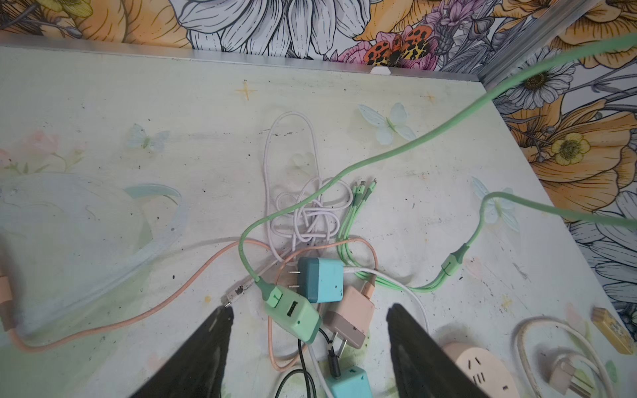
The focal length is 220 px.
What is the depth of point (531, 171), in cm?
47.9
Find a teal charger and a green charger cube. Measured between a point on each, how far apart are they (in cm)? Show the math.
Teal charger: at (319, 282), depth: about 22.8 cm
Green charger cube: at (293, 312), depth: about 20.4 cm
Difference across the image: about 3.0 cm
Depth difference = 22.8 - 20.4 = 2.4 cm
Total distance = sqrt(difference across the image^2 + depth difference^2) = sqrt(3.0^2 + 2.4^2) = 3.8 cm
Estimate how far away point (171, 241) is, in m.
0.237
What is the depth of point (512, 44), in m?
0.530
